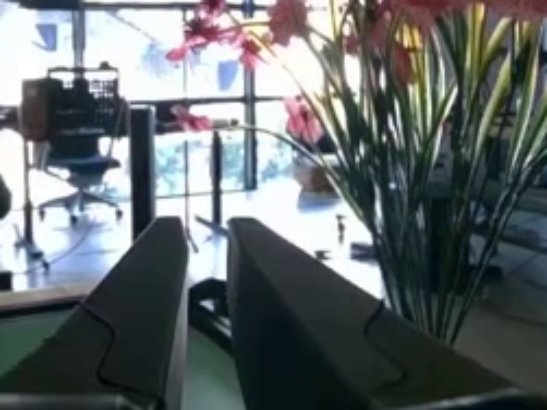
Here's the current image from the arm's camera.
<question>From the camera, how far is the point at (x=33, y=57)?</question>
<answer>Approximately 4.65 m.</answer>
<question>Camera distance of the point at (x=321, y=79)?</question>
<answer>Approximately 0.39 m.</answer>
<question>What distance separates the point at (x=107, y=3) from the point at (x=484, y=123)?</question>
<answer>Approximately 4.76 m.</answer>
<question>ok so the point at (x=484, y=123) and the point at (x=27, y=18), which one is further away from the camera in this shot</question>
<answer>The point at (x=27, y=18).</answer>
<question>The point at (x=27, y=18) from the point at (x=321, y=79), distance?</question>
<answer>Approximately 4.69 m.</answer>
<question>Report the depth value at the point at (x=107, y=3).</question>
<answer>Approximately 4.76 m.</answer>
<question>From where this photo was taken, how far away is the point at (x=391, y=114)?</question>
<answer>Approximately 0.39 m.</answer>
